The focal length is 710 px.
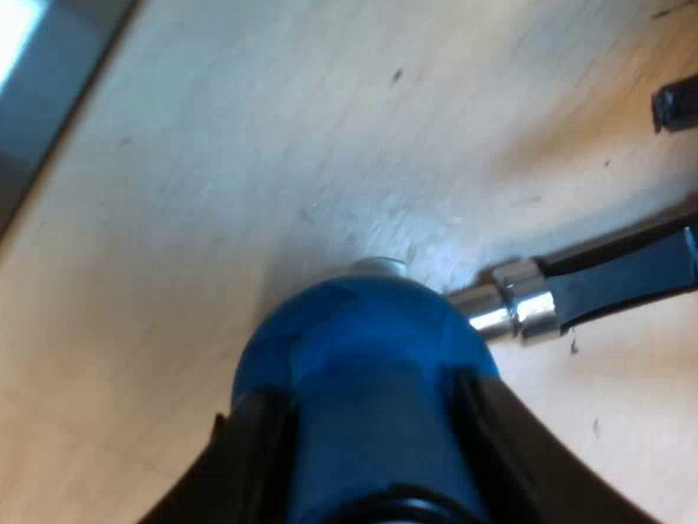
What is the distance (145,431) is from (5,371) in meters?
0.05

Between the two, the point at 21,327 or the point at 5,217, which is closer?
the point at 5,217

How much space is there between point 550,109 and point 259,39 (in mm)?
97

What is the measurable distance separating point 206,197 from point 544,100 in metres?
0.11

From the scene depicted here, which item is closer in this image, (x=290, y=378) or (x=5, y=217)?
(x=290, y=378)

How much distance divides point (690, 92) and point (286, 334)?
3.68 inches

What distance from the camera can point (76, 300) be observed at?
224 millimetres

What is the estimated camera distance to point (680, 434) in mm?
235

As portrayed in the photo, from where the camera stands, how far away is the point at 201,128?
0.23 m

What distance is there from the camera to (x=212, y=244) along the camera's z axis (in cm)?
22.7

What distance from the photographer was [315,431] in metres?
0.09

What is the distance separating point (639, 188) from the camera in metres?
0.24

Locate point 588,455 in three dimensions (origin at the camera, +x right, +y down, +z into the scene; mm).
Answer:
(78, 63, 233)

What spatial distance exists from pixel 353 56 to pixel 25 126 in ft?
0.33

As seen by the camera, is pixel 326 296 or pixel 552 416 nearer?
pixel 326 296

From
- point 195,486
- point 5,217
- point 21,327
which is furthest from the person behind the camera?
point 21,327

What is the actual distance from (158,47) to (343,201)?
0.07 metres

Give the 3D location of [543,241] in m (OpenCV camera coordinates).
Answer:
(0.064, -0.007, 0.234)

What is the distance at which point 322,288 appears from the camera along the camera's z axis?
12.7cm

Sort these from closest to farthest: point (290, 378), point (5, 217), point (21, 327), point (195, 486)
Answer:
point (195, 486), point (290, 378), point (5, 217), point (21, 327)

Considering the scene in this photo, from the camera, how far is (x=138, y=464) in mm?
224

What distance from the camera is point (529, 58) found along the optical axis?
235 millimetres

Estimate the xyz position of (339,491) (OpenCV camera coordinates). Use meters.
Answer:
(-0.001, 0.025, 0.078)
